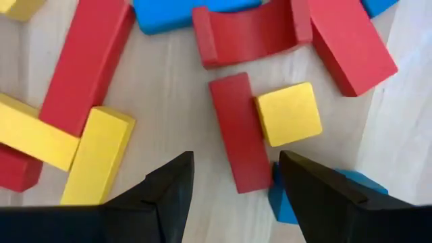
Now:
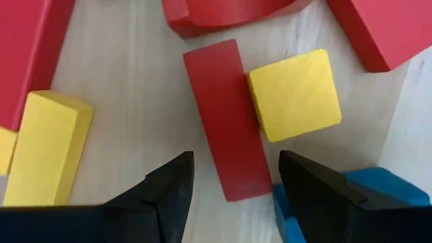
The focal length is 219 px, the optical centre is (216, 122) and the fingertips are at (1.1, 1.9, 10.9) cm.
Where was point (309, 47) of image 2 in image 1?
[300, 78]
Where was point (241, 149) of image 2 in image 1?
[249, 151]
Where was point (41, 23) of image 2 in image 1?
[106, 56]
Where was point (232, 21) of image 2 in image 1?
[244, 58]
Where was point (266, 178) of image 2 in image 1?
[269, 175]
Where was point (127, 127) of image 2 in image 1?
[160, 135]
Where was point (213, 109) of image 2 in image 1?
[229, 122]
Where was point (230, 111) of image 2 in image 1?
[241, 123]
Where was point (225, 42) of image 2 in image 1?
[240, 74]
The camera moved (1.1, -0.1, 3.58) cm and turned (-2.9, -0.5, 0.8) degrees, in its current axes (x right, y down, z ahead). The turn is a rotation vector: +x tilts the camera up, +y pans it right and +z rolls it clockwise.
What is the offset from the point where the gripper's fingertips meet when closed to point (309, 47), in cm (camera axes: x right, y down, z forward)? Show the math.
Same point in image 1: (300, 78)
Lens distortion: small
Corrected for the turn = (300, 78) rotated by (2.9, 0.5, -0.8) degrees = (302, 65)
Parallax in y = 65 − 47 = 18 px
Pixels from centre = 65 − 122 = -57 px
Depth = (focal length × move down − pixels from centre × move ahead) / parallax = (219 × (-0.1) − (-57) × 3.58) / 18 = (-21.9 − (-204.06)) / 18 = 182.16 / 18 = 10.1 cm
Right of the camera = (x − centre x) × depth / focal length = (309 − 216) × 10.1 / 219 = 4.3 cm
Down from the camera = (y − centre y) × depth / focal length = (47 − 122) × 10.1 / 219 = -3.5 cm
Offset = (right, down, depth) − fingertips = (4.3, -3.5, 10.1) − (1.1, 1.9, 10.9) = (3.2, -5.4, -0.8) cm
Between the fingers? no
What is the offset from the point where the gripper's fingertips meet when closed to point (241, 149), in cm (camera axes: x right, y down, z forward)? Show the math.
Same point in image 1: (249, 151)
Lens distortion: small
Corrected for the turn = (249, 151) rotated by (2.9, 0.5, -0.8) degrees = (251, 139)
Parallax in x = 251 − 241 = 10 px
Pixels from centre = 251 − 216 = 35 px
Depth = (focal length × move right − pixels from centre × move ahead) / parallax = (219 × 1.1 − 35 × 3.58) / 10 = (240.9 − 125.3) / 10 = 115.6 / 10 = 11.6 cm
Right of the camera = (x − centre x) × depth / focal length = (241 − 216) × 11.6 / 219 = 1.3 cm
Down from the camera = (y − centre y) × depth / focal length = (149 − 122) × 11.6 / 219 = 1.4 cm
Offset = (right, down, depth) − fingertips = (1.3, 1.4, 11.6) − (1.1, 1.9, 10.9) = (0.2, -0.5, 0.7) cm
Between the fingers? maybe
